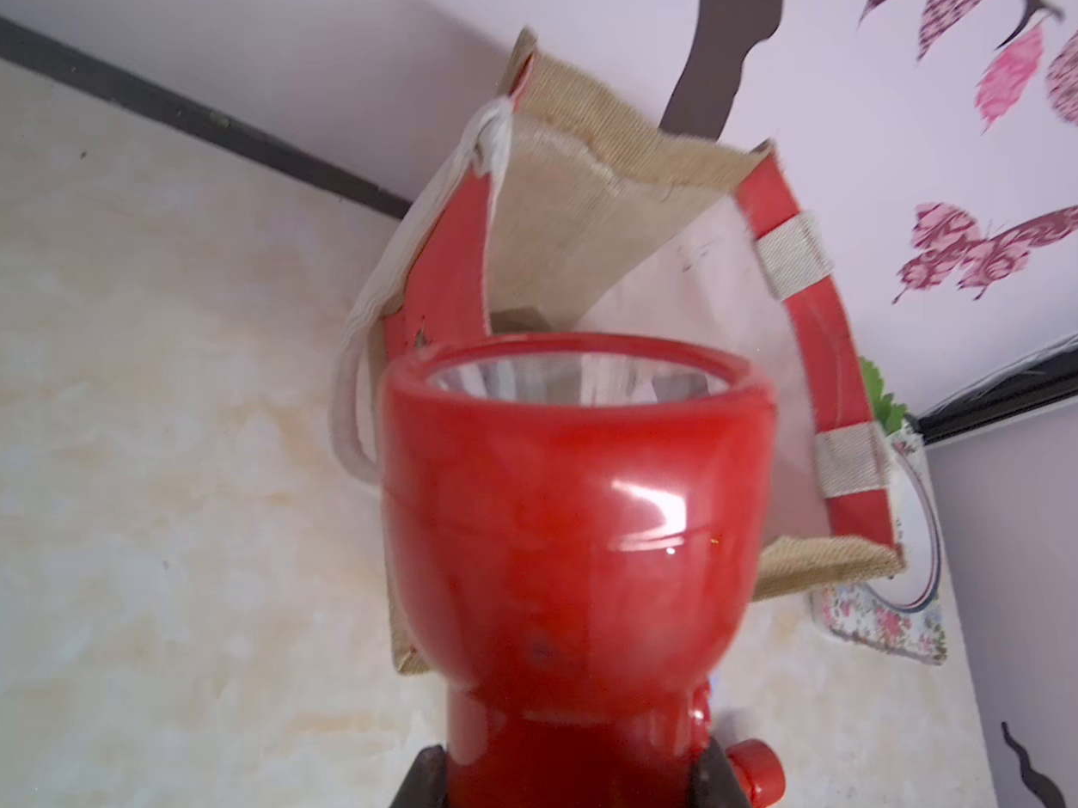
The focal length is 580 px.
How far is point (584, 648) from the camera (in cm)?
6.4
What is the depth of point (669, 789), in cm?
7.7
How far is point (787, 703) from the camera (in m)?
0.539
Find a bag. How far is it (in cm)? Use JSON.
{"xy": [589, 223], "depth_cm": 33.6}
